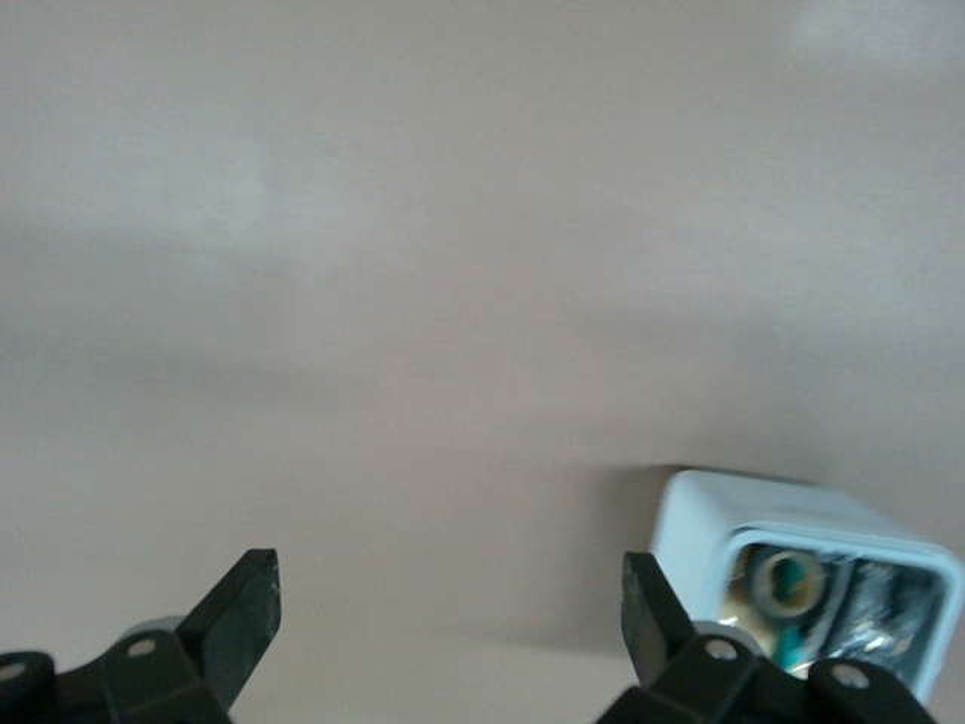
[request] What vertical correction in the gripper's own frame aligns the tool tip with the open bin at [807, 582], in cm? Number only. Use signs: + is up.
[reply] -8.8
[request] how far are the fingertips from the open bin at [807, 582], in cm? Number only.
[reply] 29.5
